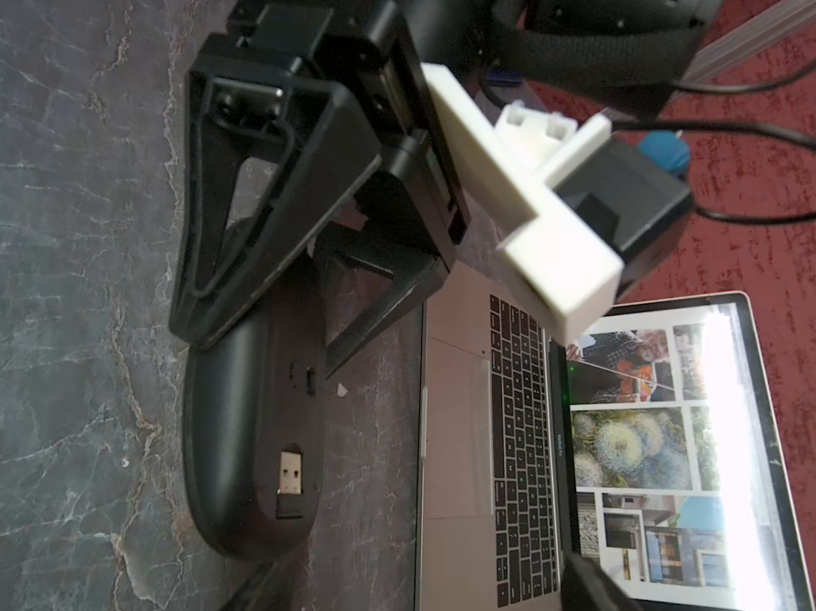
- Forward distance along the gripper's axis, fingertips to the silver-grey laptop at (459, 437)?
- Approximately 9.0 in.
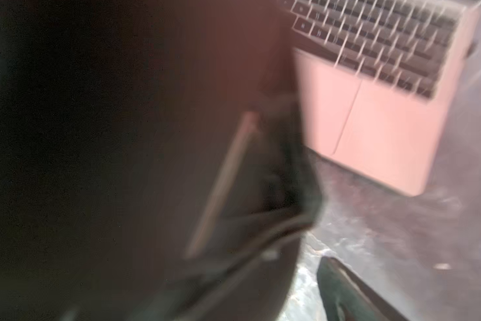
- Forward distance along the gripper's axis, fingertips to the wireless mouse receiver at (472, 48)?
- Approximately 8.0 in.
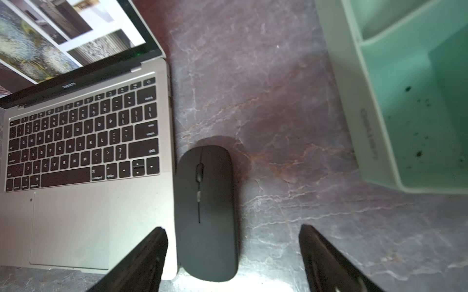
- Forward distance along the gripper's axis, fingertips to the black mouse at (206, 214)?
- Approximately 1.7 in.
